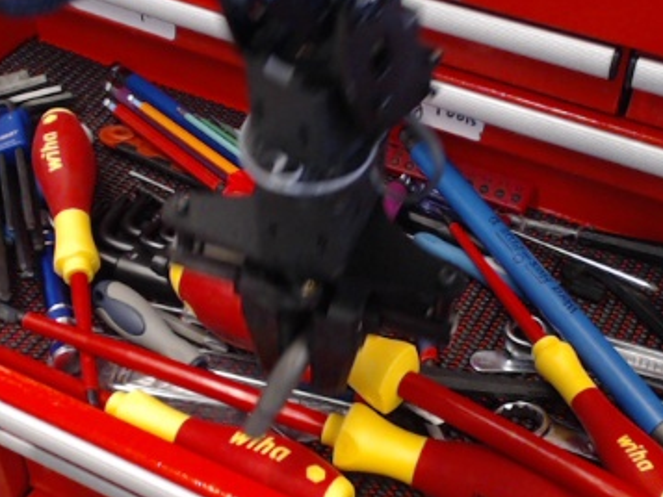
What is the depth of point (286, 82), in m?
0.299
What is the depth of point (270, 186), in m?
0.320
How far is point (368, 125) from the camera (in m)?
0.304
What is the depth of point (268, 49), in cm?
30.2
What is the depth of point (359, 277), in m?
0.354
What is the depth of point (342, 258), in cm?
34.7
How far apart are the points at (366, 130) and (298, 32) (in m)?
0.032
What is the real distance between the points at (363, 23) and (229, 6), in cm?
4.2
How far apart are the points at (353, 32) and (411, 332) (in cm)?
12.6
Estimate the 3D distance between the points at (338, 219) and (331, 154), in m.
0.027
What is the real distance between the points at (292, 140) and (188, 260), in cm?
8.7
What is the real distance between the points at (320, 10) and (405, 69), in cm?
5.3
